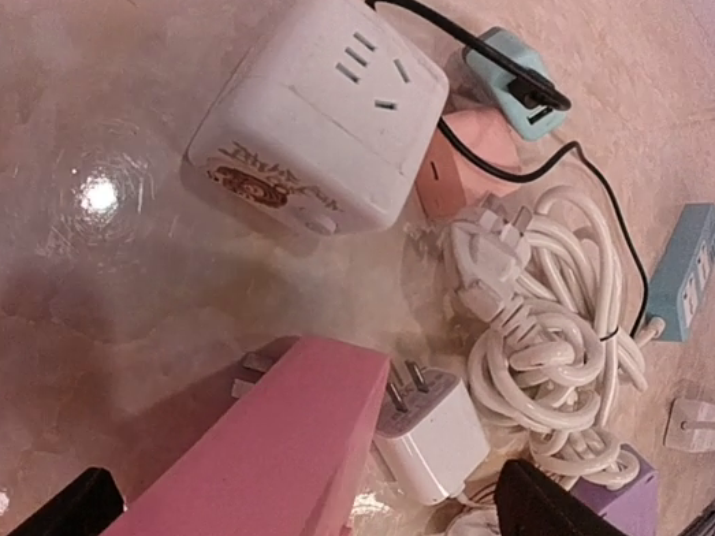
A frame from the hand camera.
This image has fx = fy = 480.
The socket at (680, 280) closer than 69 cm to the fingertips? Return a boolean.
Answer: True
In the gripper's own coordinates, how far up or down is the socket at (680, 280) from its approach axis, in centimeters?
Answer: The gripper should go 6.0 cm down.
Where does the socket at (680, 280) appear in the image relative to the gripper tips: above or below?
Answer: In the image, the socket at (680, 280) is above the gripper tips.
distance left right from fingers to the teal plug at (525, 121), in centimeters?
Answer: 9.6 cm right.
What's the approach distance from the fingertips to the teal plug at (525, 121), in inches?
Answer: Something like 5.1 in.
